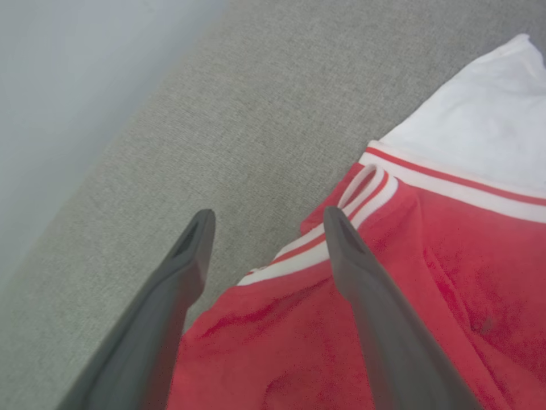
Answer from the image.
Which of the spot at pixel (20, 146) and the spot at pixel (50, 300) is at the front, depth-wise? Answer in a sentence.

The spot at pixel (20, 146) and the spot at pixel (50, 300) differ in depth, and the closer of them is the spot at pixel (50, 300).

what is distance between the spot at pixel (71, 96) and the spot at pixel (53, 294)
(Unit: cm) Answer in a sentence.

The distance of the spot at pixel (71, 96) from the spot at pixel (53, 294) is about 23.4cm.

Is the gap between the camera and the spot at pixel (53, 294) smaller than 10cm?

no

Compute the depth of the spot at pixel (268, 267) in camera coordinates. (Unit: cm) Answer in a sentence.

The range from the camera to the spot at pixel (268, 267) is 15.5cm.

What's the distance between the spot at pixel (20, 146) and the spot at pixel (76, 66) (cm)? Answer in a sentence.

A string stretched from the spot at pixel (20, 146) to the spot at pixel (76, 66) would measure 10.8cm.

What is the depth value of the spot at pixel (310, 21) (cm)? Answer in a sentence.

The distance from the camera to the spot at pixel (310, 21) is 21.0cm.

Can you tell how far the spot at pixel (76, 66) is from the camera (cm)? Tell me briefly.

The depth of the spot at pixel (76, 66) is 30.2cm.

Find the distance between the spot at pixel (71, 96) and the camera. (Unit: cm) Tell me briefly.

The spot at pixel (71, 96) sits 31.8cm from the camera.

